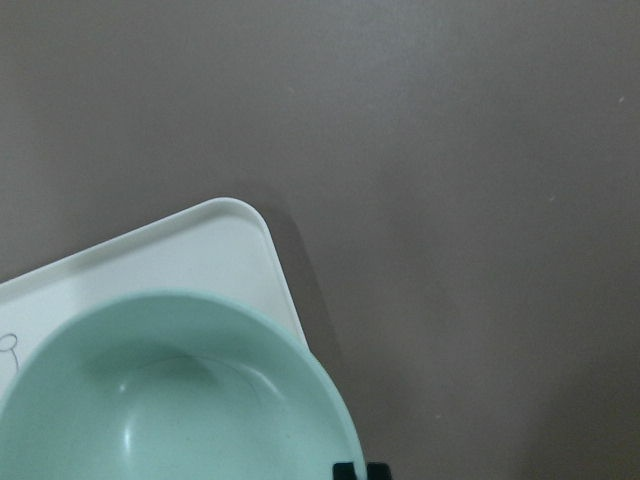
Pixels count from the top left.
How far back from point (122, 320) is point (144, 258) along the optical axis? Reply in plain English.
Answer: Compared with point (122, 320), point (144, 258) is farther from the lens by 130 millimeters.
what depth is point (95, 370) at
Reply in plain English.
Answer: In camera coordinates, point (95, 370) has a depth of 214 millimeters.
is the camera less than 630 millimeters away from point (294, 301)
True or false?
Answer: true
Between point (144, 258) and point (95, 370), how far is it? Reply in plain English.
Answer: The 3D distance between point (95, 370) and point (144, 258) comes to 136 millimeters.
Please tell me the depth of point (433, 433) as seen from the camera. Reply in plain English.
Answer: In this image, the depth of point (433, 433) is roughly 295 millimeters.
